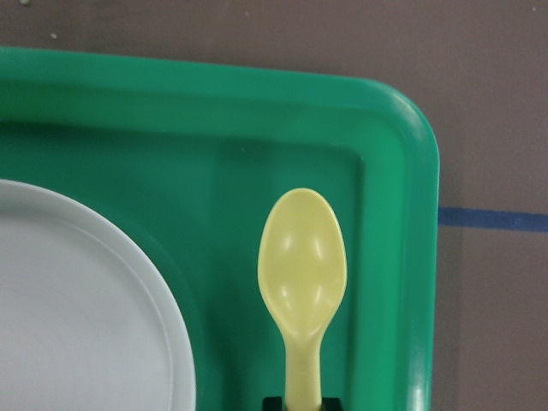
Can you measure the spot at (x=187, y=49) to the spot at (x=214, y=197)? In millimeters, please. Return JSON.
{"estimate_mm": 79}
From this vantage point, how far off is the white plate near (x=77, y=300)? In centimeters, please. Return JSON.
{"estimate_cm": 19.2}
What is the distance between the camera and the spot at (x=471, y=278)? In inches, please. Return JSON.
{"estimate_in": 8.8}
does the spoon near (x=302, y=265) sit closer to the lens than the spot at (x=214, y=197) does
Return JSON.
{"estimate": true}
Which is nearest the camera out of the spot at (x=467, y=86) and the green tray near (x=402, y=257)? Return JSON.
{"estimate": "green tray near (x=402, y=257)"}
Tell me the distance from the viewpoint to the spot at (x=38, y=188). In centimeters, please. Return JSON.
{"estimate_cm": 18.0}
